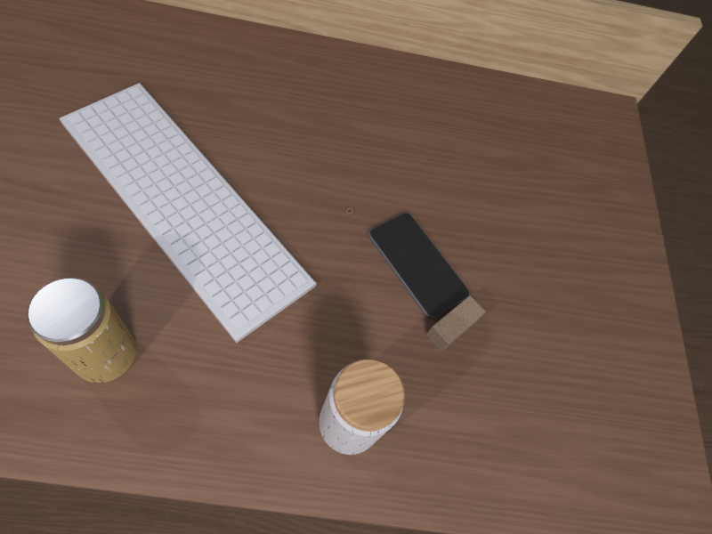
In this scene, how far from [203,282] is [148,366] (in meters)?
0.12

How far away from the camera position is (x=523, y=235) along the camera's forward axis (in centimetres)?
81.4

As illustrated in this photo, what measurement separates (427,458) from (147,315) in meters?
0.39

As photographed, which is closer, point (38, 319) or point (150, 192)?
point (38, 319)

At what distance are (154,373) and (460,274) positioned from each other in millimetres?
430

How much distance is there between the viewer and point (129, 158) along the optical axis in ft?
2.48

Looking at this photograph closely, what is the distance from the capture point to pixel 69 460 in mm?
584

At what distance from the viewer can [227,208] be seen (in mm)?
743

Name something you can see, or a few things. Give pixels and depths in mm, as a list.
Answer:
- phone [418, 265]: 753 mm
- keyboard [190, 210]: 730 mm
- jar [361, 406]: 506 mm
- box [456, 323]: 692 mm

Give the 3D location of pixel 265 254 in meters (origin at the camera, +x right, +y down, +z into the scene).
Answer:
(-0.122, -0.016, 0.715)

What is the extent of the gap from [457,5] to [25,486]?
4.158 feet

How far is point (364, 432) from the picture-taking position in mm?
512

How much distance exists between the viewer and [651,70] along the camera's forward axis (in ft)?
3.09

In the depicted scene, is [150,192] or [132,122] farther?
[132,122]

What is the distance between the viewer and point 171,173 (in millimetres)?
753

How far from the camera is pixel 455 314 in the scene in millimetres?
698

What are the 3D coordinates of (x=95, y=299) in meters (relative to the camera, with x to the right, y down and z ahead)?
(-0.256, 0.032, 0.522)

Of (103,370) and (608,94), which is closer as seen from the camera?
(103,370)
